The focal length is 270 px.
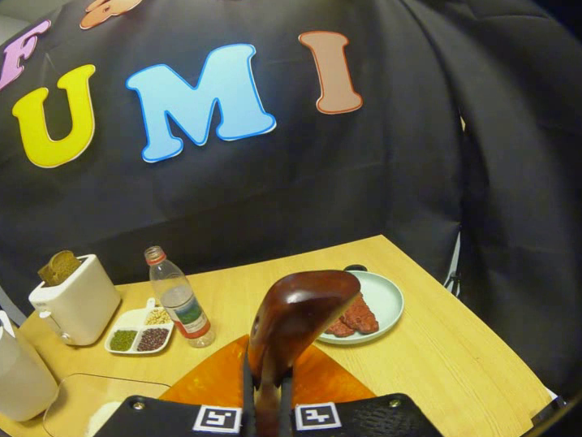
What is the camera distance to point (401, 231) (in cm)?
73.9

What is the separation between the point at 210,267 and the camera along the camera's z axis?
0.698 metres

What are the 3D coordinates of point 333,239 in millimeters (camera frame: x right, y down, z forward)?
(122, 67, 741)

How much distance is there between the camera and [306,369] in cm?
9.8

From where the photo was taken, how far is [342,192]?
0.703m

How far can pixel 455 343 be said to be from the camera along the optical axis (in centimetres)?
29.4

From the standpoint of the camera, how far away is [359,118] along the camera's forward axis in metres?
0.652

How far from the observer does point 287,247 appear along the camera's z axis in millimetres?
722

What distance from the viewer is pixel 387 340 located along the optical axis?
34.7 cm

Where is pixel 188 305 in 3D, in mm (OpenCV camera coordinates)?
(-156, 152, 362)

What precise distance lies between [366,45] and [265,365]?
0.855 meters

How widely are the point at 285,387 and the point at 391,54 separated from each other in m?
0.858

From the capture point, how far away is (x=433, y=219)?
688mm

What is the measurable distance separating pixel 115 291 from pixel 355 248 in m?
0.651

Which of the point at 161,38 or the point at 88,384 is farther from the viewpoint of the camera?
the point at 161,38

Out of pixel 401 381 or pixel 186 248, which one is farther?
pixel 186 248

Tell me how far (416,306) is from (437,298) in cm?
4.8

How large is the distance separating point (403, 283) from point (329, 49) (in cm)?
68.9

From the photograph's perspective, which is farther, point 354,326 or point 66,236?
point 66,236

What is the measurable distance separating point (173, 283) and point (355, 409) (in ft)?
1.160

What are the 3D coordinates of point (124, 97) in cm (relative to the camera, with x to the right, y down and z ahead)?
(-42.3, -36.6, 50.9)

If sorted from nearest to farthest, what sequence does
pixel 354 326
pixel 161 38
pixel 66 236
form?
pixel 354 326, pixel 161 38, pixel 66 236

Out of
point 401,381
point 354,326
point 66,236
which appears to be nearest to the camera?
point 401,381
